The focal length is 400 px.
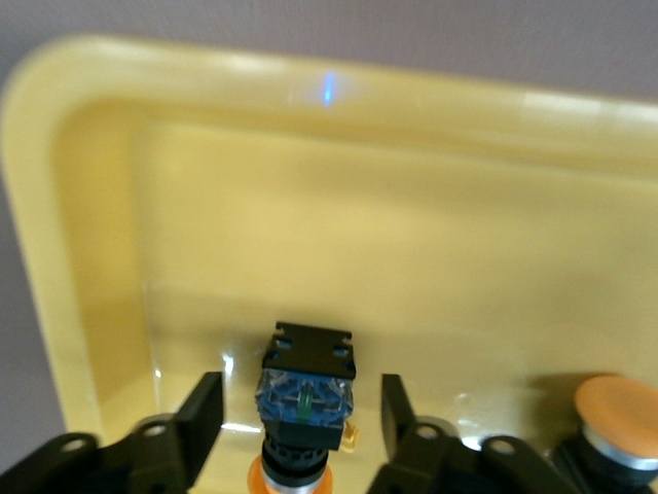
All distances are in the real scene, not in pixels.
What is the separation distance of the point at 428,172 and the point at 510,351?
0.294 ft

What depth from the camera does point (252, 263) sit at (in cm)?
15.7

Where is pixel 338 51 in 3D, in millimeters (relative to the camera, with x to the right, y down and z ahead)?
(2, -62, 126)

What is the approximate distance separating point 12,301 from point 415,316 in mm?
172

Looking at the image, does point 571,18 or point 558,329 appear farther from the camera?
point 558,329

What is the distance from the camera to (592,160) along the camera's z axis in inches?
4.99

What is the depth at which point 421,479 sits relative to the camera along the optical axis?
0.289ft

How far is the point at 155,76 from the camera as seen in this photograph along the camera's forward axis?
102 mm

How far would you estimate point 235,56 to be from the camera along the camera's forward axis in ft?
0.335

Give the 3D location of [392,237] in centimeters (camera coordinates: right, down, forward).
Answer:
(2.3, -0.4, 15.1)

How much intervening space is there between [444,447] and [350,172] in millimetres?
91

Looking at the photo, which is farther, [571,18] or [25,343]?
[25,343]

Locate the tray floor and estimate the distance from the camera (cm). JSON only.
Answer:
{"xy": [339, 238], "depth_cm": 15.2}

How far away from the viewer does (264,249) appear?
15.5 centimetres

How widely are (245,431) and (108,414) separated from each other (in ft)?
0.210

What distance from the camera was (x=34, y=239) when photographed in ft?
0.401

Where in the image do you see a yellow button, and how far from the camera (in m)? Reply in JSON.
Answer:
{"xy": [304, 396], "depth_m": 0.147}

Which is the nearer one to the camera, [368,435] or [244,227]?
[244,227]

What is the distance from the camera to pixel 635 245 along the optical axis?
0.150 meters
